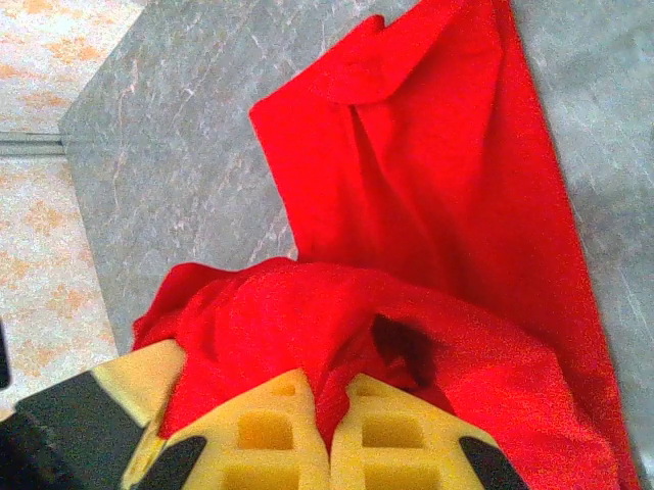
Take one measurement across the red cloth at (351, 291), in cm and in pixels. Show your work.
Actual span ≈ 19.7 cm
Opposite edges: (176, 338), (574, 232)
Span in the image = √((574 - 176)² + (338 - 232)²) = 412 px
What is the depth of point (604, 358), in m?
0.18
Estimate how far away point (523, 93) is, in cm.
18.8
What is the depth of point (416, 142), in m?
0.22
